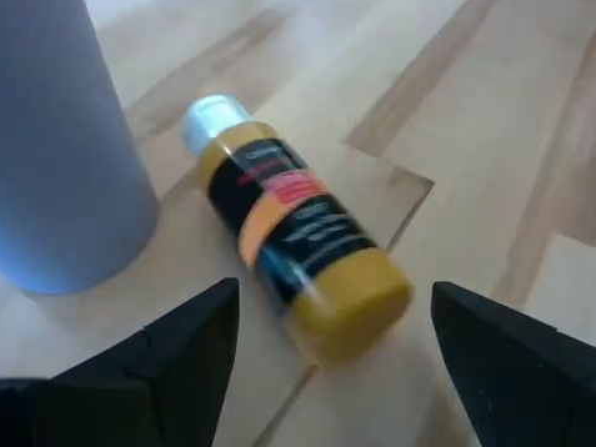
- Suppose the grey cup gets towed away from the yellow paint bottle at [296, 241]. Which side of the grey cup is at the back, left or right?
- right
- After swapping the grey cup with the yellow paint bottle at [296, 241], is the grey cup on the right or left side of the yellow paint bottle at [296, 241], as seen by the camera?
- right
- Sweeping a ruler's edge bottom-to-top across the picture, which object does it meet first, the yellow paint bottle at [296, 241] or the grey cup?
- the yellow paint bottle
